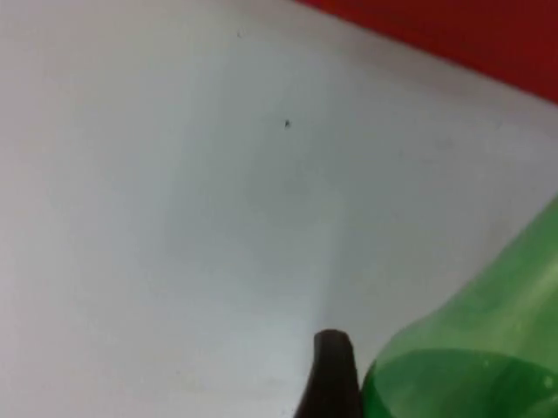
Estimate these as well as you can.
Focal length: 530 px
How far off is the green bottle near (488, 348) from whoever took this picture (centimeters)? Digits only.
19.9

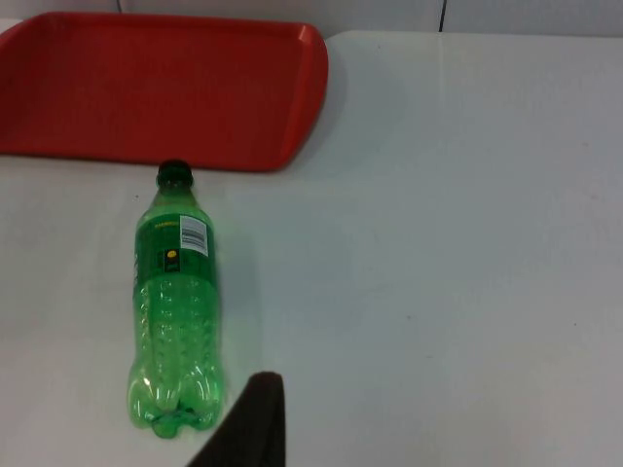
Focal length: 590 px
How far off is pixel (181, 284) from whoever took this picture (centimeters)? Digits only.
41.7

